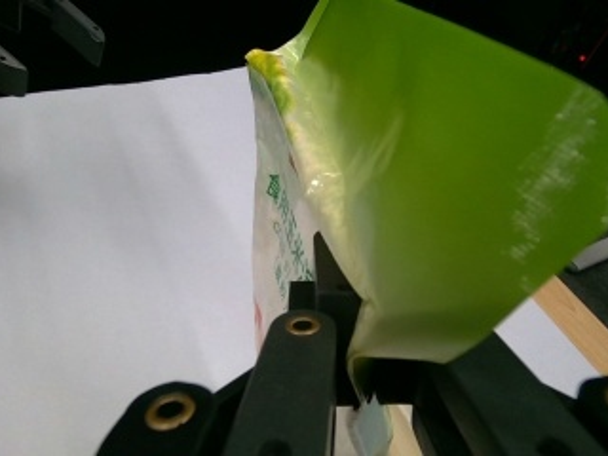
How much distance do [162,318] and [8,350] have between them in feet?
0.382

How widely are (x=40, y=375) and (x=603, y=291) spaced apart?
5.221 ft

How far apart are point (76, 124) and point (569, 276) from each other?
1.483 metres

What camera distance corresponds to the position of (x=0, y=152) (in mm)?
460

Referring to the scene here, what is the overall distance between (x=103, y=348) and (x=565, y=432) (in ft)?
1.189

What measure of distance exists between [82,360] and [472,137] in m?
0.366

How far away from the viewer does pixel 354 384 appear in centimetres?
7.6

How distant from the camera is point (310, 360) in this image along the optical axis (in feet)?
0.211

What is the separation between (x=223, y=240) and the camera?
431 millimetres

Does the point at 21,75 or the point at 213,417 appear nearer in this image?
the point at 213,417

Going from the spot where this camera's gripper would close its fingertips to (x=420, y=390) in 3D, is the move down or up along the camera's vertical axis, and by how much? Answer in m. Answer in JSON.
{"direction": "down", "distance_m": 0.023}

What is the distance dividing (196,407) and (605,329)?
53.3 centimetres

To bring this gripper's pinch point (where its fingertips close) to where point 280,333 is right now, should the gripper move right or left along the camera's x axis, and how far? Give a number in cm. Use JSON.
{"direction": "left", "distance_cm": 1.7}

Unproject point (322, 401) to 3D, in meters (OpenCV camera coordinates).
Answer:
(0.002, 0.024, 0.056)

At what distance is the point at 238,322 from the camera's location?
37.6cm

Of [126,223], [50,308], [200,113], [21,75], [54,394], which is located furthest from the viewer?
[200,113]

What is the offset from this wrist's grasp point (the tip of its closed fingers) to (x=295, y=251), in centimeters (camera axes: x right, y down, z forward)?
(-1.5, 0.0, 0.8)

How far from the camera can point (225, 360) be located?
353mm

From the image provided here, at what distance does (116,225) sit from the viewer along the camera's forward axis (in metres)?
0.423

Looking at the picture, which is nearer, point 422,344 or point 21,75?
point 422,344

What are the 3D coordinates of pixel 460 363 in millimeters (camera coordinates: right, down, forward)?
(25, 21, 64)

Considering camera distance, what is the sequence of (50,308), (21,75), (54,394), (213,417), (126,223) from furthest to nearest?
(126,223)
(50,308)
(54,394)
(21,75)
(213,417)

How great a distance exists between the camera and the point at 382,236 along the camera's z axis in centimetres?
7.0

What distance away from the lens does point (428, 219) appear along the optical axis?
0.060m

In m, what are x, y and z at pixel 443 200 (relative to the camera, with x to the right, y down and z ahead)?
(0.020, -0.004, 0.057)

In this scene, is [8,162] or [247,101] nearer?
[8,162]

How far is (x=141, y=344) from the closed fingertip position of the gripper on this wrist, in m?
0.296
